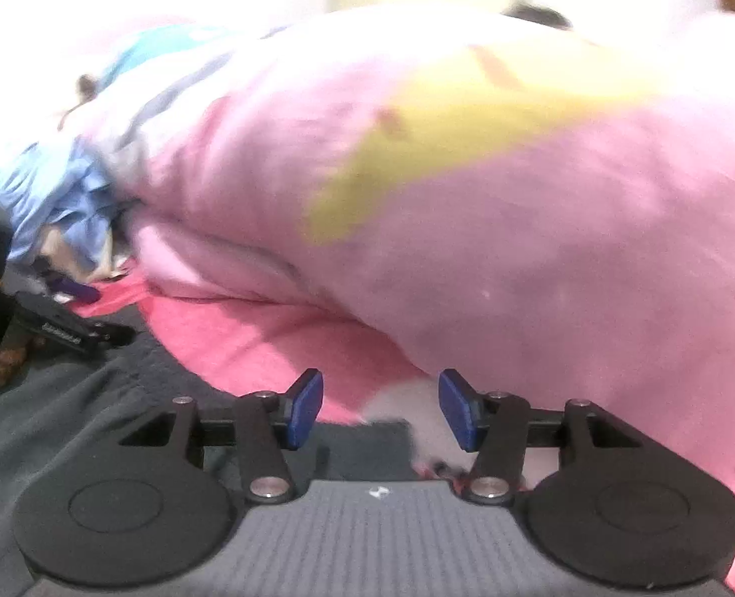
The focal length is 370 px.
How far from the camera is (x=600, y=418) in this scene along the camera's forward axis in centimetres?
7.8

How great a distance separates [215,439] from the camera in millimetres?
87

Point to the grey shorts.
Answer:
(96, 412)

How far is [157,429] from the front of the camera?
79 mm

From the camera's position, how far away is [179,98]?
0.932 ft

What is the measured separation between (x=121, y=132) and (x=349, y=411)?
37.9 centimetres

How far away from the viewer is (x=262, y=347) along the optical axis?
278 millimetres

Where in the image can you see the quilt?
(523, 207)

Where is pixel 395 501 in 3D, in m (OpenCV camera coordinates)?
(0.004, 0.034, 0.055)

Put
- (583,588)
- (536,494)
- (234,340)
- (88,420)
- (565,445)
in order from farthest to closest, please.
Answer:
(234,340) → (88,420) → (565,445) → (536,494) → (583,588)

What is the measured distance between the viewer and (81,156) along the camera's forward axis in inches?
12.83

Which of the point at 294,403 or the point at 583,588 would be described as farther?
the point at 294,403

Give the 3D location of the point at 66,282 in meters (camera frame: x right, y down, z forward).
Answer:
(-0.345, -0.020, 0.321)

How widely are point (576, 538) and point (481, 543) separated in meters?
0.01

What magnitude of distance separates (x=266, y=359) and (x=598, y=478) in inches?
9.79

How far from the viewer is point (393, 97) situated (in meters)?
0.12

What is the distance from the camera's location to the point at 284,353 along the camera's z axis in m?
0.27

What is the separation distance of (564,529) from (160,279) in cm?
36.9

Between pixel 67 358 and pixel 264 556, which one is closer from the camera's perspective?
pixel 264 556
